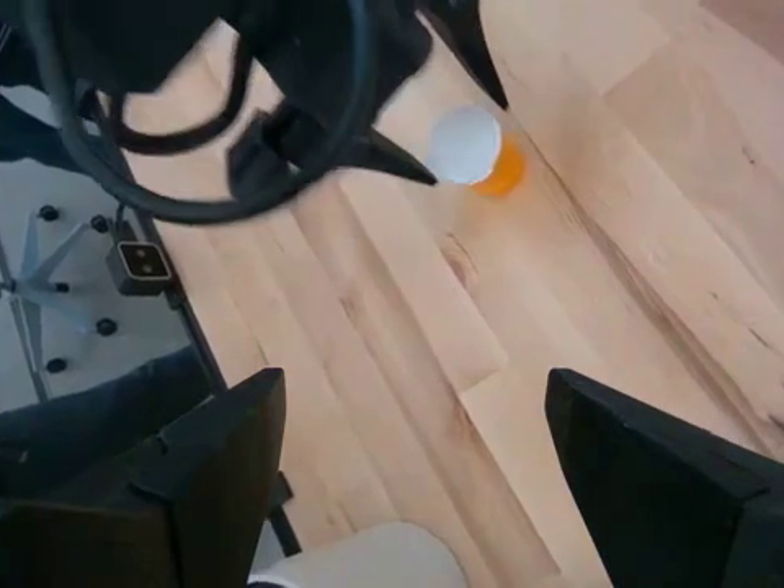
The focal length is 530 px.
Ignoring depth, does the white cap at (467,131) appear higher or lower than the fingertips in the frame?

higher

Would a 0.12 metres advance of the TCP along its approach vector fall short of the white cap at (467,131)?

yes

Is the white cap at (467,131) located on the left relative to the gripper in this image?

no

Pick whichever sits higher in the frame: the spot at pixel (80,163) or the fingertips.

the spot at pixel (80,163)

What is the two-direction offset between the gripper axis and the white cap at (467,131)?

right by 0.042 metres, then up by 0.040 metres

